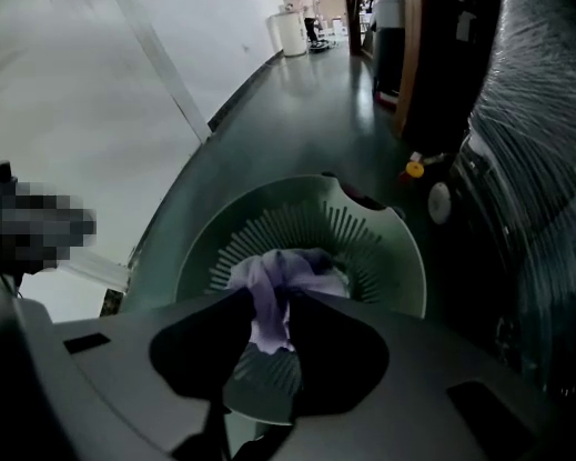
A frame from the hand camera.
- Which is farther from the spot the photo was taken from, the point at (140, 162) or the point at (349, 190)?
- the point at (140, 162)
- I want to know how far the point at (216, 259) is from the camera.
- around 0.307m
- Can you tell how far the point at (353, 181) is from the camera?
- around 0.597m
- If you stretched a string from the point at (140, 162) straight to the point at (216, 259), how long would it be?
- around 0.735m
